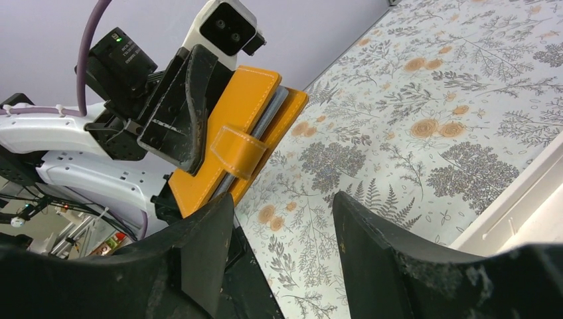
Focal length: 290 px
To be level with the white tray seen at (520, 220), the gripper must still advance 0.052 metres.
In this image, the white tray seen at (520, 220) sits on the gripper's right.
